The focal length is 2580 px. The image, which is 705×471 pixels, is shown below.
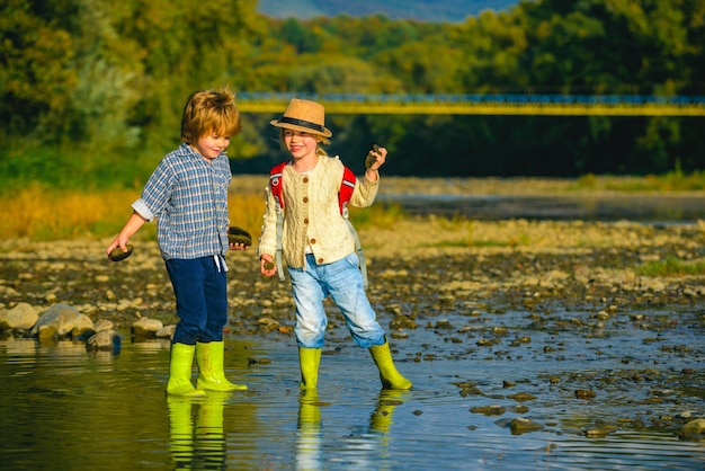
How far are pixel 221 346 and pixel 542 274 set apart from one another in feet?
51.9

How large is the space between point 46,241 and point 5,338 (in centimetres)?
2148

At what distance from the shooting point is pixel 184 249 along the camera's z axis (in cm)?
1622

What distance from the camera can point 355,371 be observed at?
18.0 meters

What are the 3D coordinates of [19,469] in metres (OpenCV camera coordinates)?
(-1.53, 1.08, 11.88)

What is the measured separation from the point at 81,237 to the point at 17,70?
2527cm

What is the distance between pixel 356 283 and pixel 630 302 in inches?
389

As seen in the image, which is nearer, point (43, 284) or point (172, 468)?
point (172, 468)

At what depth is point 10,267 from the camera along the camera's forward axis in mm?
33442

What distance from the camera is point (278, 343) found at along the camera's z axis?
20792 mm

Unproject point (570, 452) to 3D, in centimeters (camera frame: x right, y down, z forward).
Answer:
(107, 106, 1266)

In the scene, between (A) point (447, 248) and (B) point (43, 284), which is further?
(A) point (447, 248)

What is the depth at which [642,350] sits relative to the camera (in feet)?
64.1

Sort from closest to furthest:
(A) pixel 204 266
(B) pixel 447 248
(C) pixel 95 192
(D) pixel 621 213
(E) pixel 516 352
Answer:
(A) pixel 204 266 → (E) pixel 516 352 → (B) pixel 447 248 → (C) pixel 95 192 → (D) pixel 621 213

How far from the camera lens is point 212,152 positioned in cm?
1637

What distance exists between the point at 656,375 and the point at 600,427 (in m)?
3.55

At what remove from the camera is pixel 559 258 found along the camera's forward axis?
37.2 metres

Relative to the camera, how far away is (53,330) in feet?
69.4

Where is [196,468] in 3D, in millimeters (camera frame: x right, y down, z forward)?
(-725, 1081, 12001)

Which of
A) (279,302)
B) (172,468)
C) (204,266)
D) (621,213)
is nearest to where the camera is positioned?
(172,468)

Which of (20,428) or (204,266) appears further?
(204,266)

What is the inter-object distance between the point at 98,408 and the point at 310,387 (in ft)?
5.86

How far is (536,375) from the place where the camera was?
17.3m
